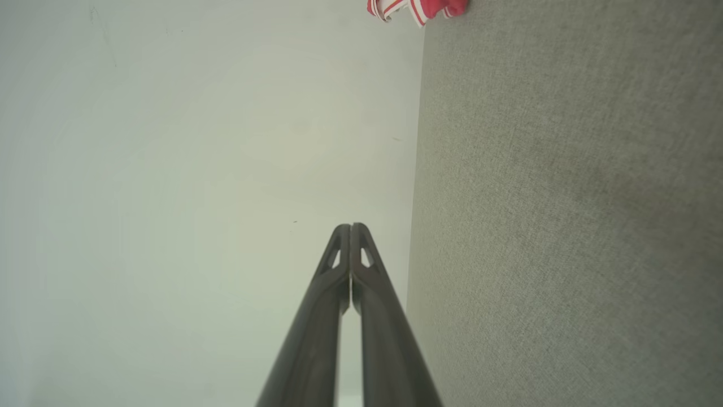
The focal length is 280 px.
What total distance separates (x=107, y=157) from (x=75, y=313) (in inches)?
12.79

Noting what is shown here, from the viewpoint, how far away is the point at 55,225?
42.9 cm

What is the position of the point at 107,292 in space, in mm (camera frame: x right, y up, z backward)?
(-452, -122, -473)

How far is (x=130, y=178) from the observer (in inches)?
16.38

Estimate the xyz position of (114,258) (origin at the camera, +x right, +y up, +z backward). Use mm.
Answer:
(-414, -58, -448)

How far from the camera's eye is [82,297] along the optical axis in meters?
0.482

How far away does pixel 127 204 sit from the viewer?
420mm

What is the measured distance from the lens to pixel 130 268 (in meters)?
0.457

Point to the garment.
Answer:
(418, 7)

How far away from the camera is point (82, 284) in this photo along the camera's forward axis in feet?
1.543

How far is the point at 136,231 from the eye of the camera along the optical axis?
433 millimetres

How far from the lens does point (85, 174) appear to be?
0.405 m
